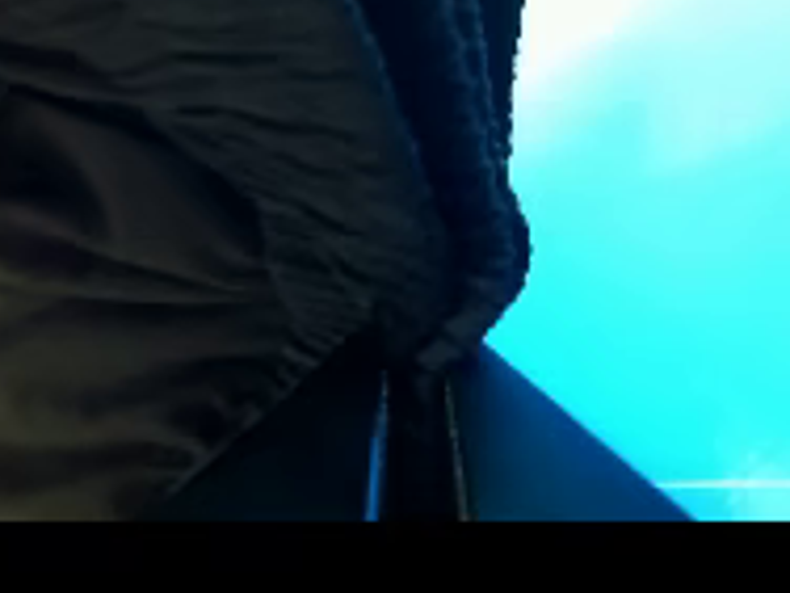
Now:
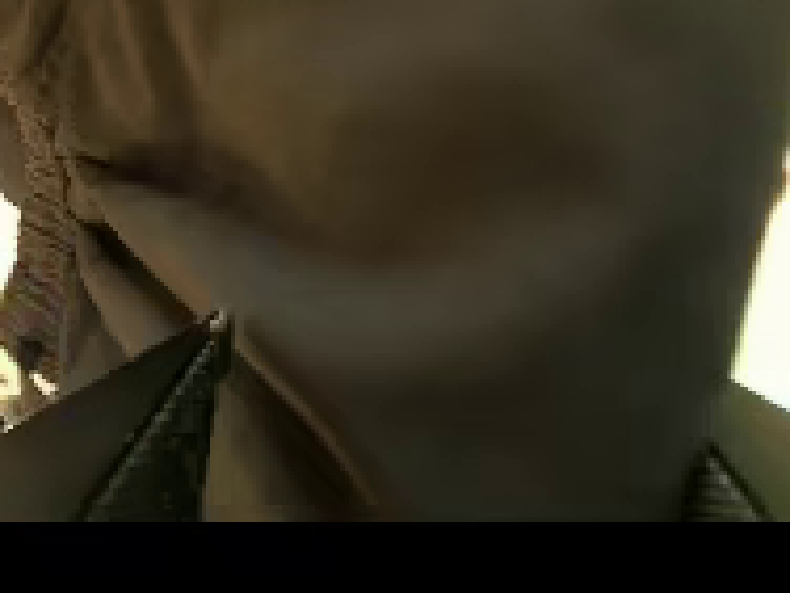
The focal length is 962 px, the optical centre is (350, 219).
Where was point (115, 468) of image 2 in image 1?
on the gripper
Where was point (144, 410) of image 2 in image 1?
on the gripper
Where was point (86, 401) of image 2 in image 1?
on the gripper
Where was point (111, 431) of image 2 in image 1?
on the gripper
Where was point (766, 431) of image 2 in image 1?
on the gripper
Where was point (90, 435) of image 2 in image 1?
on the gripper
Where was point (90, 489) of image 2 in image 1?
on the gripper
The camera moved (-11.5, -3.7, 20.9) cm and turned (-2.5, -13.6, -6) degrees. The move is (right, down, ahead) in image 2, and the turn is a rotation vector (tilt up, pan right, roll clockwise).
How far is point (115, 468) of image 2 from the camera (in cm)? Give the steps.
Match in image 1: it moves with the camera, so can't triangulate
Depth by eye ≈ 11.9 cm
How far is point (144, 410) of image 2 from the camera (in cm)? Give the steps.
Match in image 1: it moves with the camera, so can't triangulate
Depth by eye ≈ 13.0 cm
